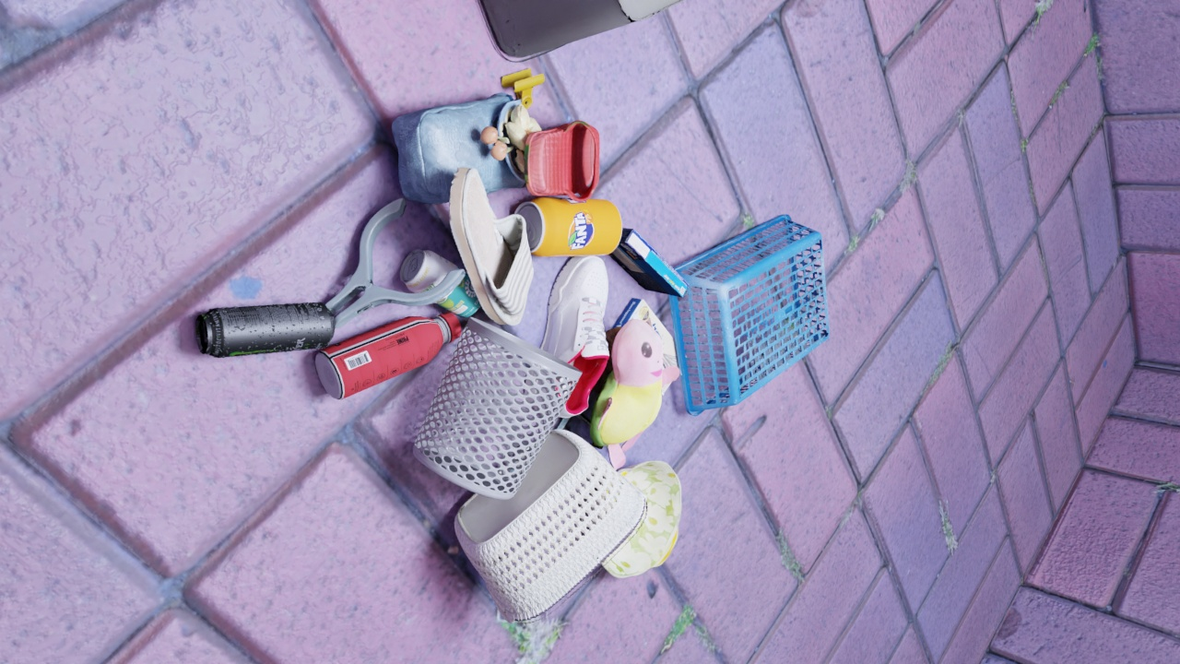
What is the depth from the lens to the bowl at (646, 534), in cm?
132.9
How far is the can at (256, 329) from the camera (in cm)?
91.5
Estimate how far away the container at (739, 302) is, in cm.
143.6
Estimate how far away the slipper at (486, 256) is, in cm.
103.0
